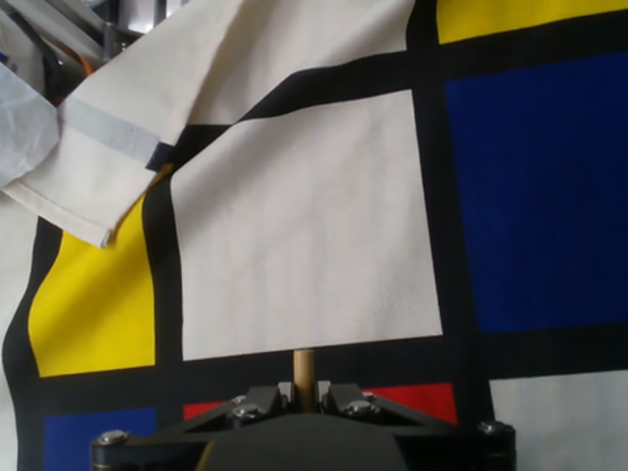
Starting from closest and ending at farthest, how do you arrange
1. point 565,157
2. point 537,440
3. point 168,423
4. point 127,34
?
1. point 537,440
2. point 565,157
3. point 168,423
4. point 127,34

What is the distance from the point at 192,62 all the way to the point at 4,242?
182 mm

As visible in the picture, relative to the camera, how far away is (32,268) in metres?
0.404

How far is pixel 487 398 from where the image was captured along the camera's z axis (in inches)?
13.18

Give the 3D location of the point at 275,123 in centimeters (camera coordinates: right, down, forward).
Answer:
(-2.5, -7.2, 38.1)

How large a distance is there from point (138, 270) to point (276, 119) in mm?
134

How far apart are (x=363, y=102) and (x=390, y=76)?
0.079 feet

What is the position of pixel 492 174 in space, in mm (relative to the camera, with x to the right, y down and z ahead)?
(108, -37, 357)

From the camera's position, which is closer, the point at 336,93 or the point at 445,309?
the point at 445,309

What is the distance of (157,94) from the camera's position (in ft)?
1.260

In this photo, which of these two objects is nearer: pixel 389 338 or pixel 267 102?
pixel 389 338

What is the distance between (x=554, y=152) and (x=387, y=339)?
0.148 metres

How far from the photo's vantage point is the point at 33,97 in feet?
1.259

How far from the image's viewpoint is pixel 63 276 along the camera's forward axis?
0.389 metres

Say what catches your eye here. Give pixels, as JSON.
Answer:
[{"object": "thin light wooden stick", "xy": [304, 366]}]

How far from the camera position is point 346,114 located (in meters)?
0.383

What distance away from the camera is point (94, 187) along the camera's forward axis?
0.392 metres

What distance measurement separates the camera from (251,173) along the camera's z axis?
38.5cm
